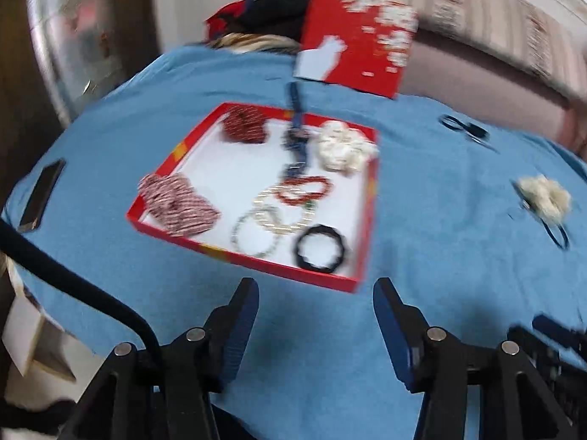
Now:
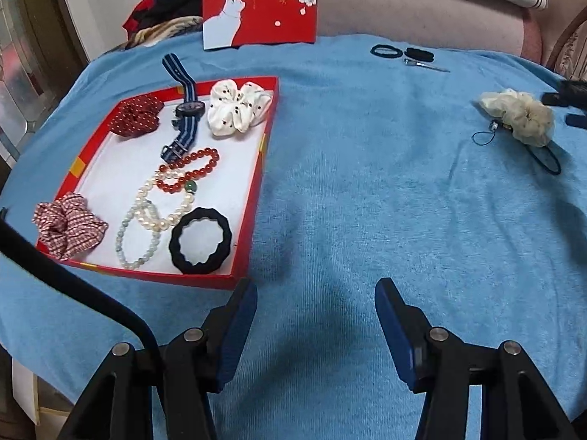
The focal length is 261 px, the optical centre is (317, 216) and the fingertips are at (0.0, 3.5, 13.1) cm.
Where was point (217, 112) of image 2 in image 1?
[333, 148]
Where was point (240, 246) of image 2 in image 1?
[359, 261]
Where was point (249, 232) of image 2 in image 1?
[366, 253]
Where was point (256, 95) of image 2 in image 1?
[367, 144]
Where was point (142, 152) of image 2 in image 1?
[249, 158]
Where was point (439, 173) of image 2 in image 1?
[485, 236]
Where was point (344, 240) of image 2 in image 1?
[421, 273]
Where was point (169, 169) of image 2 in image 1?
[285, 184]
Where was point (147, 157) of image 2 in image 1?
[259, 166]
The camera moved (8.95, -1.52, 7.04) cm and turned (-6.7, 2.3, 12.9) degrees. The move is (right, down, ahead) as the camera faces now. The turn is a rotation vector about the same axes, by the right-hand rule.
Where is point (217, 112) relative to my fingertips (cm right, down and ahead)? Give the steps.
Match in image 1: (333, 148)
Lens distortion: too large to triangulate
Estimated depth ≈ 24.0 cm
Right of the camera ≈ -10.3 cm
Down from the camera ≈ -10.7 cm
Offset = (right, down, depth) - fingertips = (-10.3, -10.7, 24.0) - (0.0, 3.5, 13.1) = (-10.3, -14.2, 10.9) cm
Between the fingers? no
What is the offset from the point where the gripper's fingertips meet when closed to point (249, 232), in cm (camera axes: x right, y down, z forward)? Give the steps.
Match in image 1: (366, 253)
Lens distortion: small
With the camera's turn undone = (366, 253) rotated by (6.7, -2.3, -12.9) degrees = (359, 212)
Parallax in x = 359 - 249 = 110 px
Pixels from centre = 359 - 317 = 42 px
Depth = (focal length * move right - pixels from centre * move ahead) / parallax = (261 * 8.95 - 42 * 7.04) / 110 = (2335.95 - 295.68) / 110 = 2040.27 / 110 = 18.5 cm
Right of the camera = (x - centre x) * depth / focal length = (249 - 317) * 18.5 / 261 = -4.8 cm
Down from the camera = (y - centre y) * depth / focal length = (232 - 216) * 18.5 / 261 = 1.1 cm
Offset = (right, down, depth) - fingertips = (-4.8, 1.1, 18.5) - (0.0, 3.5, 13.1) = (-4.8, -2.4, 5.4) cm
Between the fingers? no
